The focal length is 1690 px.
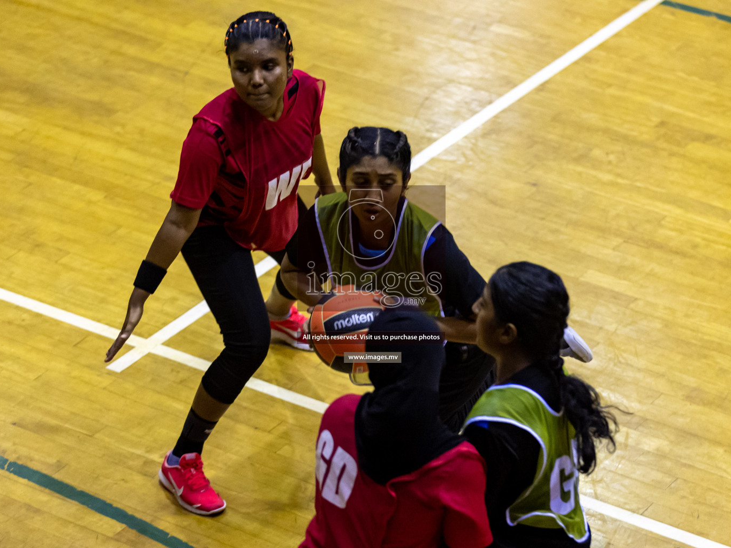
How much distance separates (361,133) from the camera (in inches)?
219

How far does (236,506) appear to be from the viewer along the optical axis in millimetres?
6658

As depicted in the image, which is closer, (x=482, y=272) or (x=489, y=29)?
(x=482, y=272)

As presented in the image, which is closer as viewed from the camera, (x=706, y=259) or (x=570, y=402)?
(x=570, y=402)

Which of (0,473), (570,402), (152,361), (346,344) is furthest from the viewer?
(152,361)

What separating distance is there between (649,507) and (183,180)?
91.0 inches

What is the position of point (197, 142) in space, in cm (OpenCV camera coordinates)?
(-58, -46, 585)

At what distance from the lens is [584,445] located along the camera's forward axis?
443 centimetres

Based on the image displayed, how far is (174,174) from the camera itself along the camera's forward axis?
1043cm

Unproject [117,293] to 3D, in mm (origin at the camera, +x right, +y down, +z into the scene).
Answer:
(-1278, 101, 8692)

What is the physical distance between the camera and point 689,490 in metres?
6.85

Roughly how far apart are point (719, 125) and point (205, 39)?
4.03 metres

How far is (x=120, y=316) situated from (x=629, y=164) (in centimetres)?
380

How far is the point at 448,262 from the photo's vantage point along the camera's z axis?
5.59 metres

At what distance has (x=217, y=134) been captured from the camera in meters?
5.90

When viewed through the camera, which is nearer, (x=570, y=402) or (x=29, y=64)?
(x=570, y=402)

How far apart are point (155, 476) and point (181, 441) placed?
303mm

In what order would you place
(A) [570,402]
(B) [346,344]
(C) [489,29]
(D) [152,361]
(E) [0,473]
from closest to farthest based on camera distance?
(A) [570,402]
(B) [346,344]
(E) [0,473]
(D) [152,361]
(C) [489,29]

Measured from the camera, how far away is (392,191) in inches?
216

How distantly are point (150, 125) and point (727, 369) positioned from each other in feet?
15.4

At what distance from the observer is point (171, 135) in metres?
11.0

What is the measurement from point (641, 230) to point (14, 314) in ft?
11.9

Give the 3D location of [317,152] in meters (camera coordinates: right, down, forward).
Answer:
(-0.20, -0.51, 7.02)
